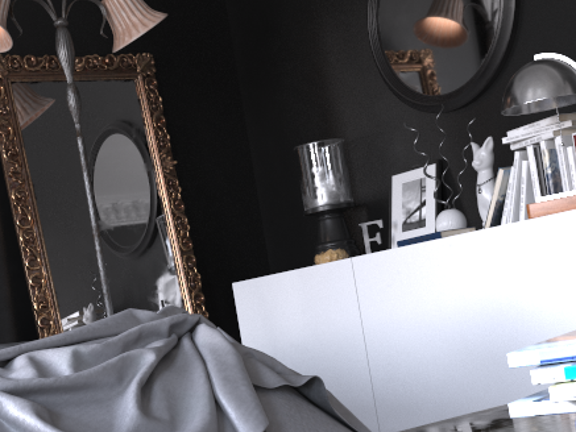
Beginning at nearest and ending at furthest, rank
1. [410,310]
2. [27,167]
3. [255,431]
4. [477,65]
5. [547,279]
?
[255,431] → [547,279] → [410,310] → [477,65] → [27,167]

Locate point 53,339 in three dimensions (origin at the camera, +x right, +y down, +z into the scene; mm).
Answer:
(-652, 340, 3204)

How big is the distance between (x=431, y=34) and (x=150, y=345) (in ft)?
9.36

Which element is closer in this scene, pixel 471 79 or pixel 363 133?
pixel 471 79

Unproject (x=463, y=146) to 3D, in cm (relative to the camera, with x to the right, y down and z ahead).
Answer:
(80, -31, 549)

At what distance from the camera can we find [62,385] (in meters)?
2.87

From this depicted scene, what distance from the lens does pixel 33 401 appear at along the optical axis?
287cm

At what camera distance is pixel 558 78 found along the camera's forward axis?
4287 millimetres

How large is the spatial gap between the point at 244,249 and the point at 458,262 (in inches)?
85.1

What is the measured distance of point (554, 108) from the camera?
180 inches

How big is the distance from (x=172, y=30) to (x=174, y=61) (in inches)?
6.6

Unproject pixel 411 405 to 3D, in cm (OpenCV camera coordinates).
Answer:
(53, 80, 493)

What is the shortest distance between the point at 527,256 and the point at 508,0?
4.33ft

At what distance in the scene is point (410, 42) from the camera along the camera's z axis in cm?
567

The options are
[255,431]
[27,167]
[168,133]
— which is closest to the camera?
[255,431]

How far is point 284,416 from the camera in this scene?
3123 mm

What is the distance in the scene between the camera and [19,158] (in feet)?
19.0

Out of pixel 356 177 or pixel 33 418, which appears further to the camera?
pixel 356 177

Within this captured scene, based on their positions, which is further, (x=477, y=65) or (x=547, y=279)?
(x=477, y=65)

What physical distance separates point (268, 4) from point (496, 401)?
287 centimetres

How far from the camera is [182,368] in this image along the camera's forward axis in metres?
3.10

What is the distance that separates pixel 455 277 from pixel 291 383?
160cm

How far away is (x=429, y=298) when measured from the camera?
15.8 ft
